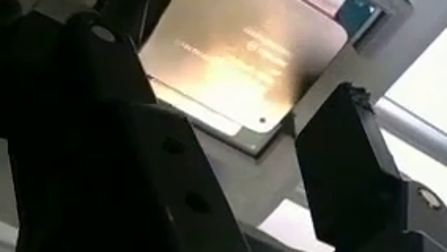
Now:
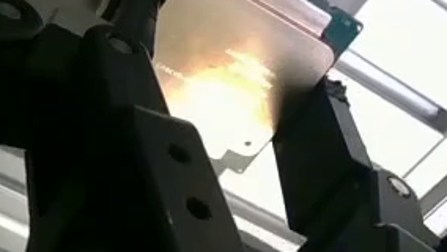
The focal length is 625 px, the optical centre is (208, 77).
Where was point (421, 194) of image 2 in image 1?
out of view
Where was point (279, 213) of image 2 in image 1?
out of view
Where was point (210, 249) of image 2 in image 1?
on the gripper
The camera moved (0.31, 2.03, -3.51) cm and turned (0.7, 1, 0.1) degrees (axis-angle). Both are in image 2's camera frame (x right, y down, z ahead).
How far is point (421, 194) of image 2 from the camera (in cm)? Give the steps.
Match in image 1: out of view, so can't triangulate
Depth by eye ~ 26.0 cm
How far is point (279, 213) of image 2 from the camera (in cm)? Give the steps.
Match in image 1: out of view, so can't triangulate
Depth by eye ~ 26.4 cm
